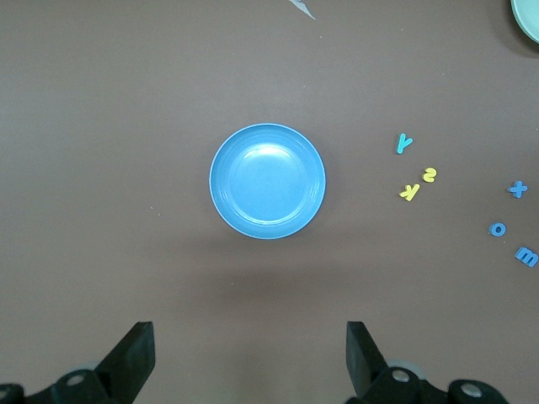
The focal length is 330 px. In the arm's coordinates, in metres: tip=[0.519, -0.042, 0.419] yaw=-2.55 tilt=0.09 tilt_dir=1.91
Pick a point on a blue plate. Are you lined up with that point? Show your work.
Blue plate: pixel (266, 172)
Spot straight below the gripper: (271, 199)
Error right in the image ≈ -0.007 m
Error up in the image ≈ 0.047 m
Image right, in the arm's axes = (cos(yaw), sin(yaw)) = (cos(-2.55), sin(-2.55)) = (-0.830, -0.558)
Image up, in the arm's axes = (-sin(yaw), cos(yaw)) = (0.558, -0.830)
Move = error right × image right + error up × image up = -0.007 × (-0.830, -0.558) + 0.047 × (0.558, -0.830) = (0.032, -0.035) m
Goal = tip + move = (0.519, -0.042) + (0.032, -0.035) = (0.551, -0.077) m
Length of the move = √(0.032² + (-0.035)²) = 0.047 m
Lined up (within 0.02 m)? 0.047 ≥ 0.02, so no
